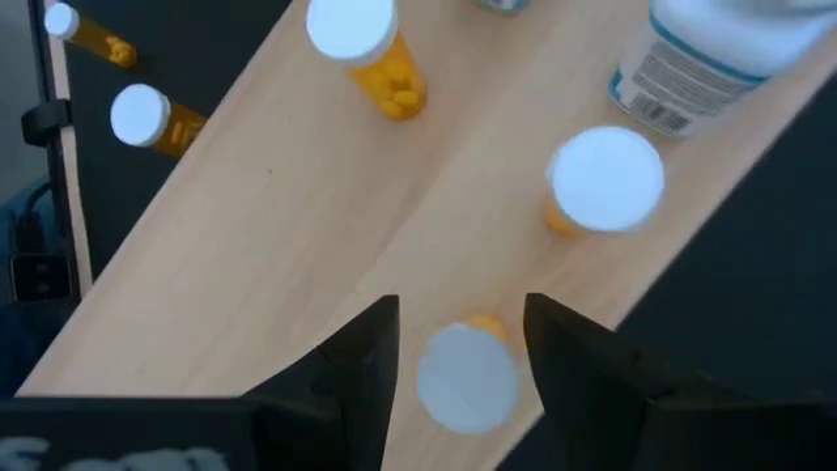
To bring the white bottle at pixel (x=716, y=45) and the gripper together by moving only the gripper, which way should it go in the camera view: left or right?
Right
To bring the white bottle at pixel (x=716, y=45) and the gripper together by moving only the white bottle at pixel (x=716, y=45), which way should it go in the camera view: left or right?
Left
